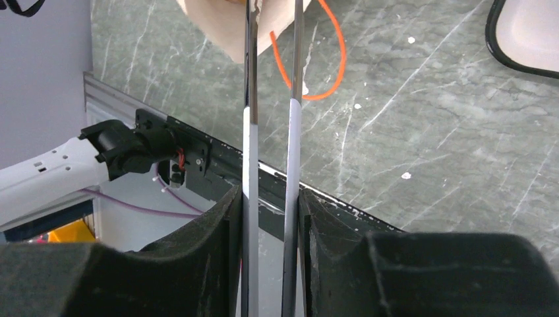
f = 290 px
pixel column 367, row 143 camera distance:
37.3 centimeters
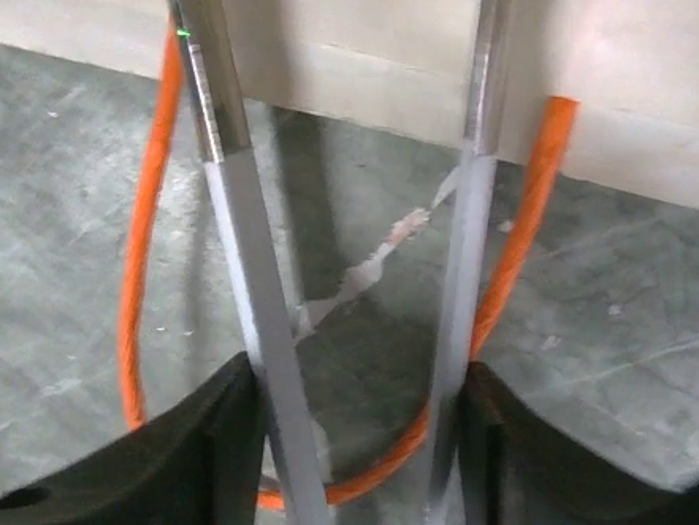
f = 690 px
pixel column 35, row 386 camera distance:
17.2 centimeters
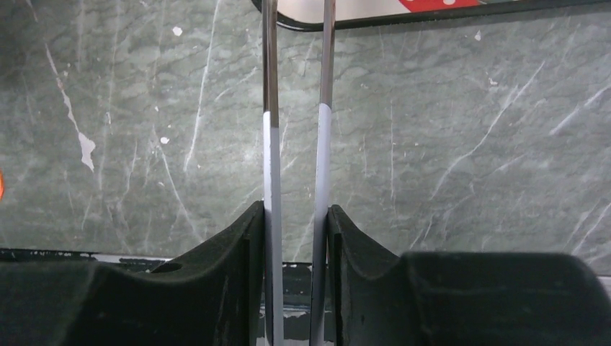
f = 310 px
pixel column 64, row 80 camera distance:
26.7 centimeters
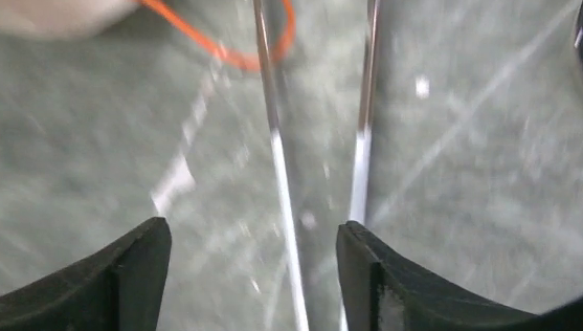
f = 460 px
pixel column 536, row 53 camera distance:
24.4 centimeters
